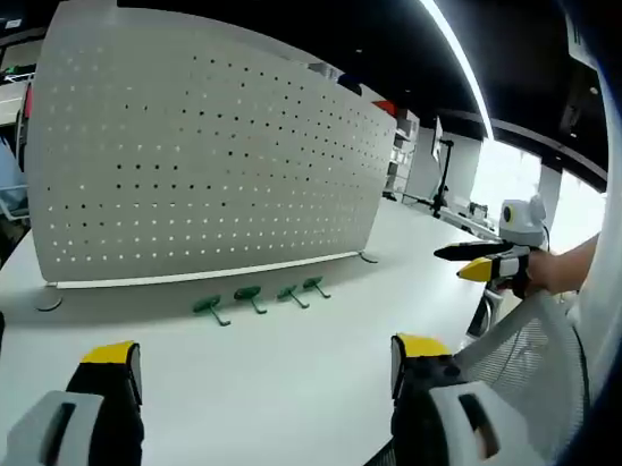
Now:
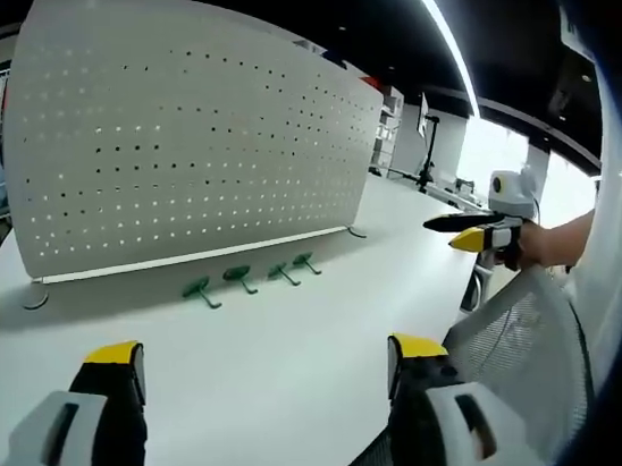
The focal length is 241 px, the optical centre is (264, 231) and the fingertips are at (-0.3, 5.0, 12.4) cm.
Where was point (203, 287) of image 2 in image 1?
[214, 304]
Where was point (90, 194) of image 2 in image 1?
[109, 207]
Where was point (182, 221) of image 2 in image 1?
[197, 240]
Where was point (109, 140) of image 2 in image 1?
[130, 157]
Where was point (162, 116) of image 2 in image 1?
[182, 137]
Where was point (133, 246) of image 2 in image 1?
[148, 261]
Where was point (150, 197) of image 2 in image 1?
[167, 215]
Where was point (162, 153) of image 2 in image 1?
[181, 174]
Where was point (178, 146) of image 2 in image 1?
[196, 168]
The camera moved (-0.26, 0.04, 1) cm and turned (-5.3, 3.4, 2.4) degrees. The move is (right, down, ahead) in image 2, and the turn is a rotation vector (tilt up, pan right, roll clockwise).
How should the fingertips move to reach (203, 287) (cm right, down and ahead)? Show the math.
In image 1: (214, 304)
Lens distortion: small
Corrected for the turn = (214, 304) rotated by (5.3, -3.4, -2.4) degrees = (203, 283)
Disparity in y = 283 − 287 = -4 px, too small to triangulate
Depth ≈ 32.0 cm
Right of the camera ≈ -8.4 cm
Down from the camera ≈ 7.7 cm
From the fingertips = (right, down, depth) − fingertips = (-8.4, 7.7, 32.0) − (-0.3, 5.0, 12.4) = (-8.1, 2.7, 19.6) cm
Between the fingers? no
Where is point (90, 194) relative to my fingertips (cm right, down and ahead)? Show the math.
In image 1: (109, 207)
Lens distortion: too large to triangulate
Depth ≈ 24.4 cm
Right of the camera ≈ -22.1 cm
Down from the camera ≈ -4.8 cm
From the fingertips = (right, down, depth) − fingertips = (-22.1, -4.8, 24.4) − (-0.3, 5.0, 12.4) = (-21.8, -9.8, 12.0) cm
Between the fingers? no
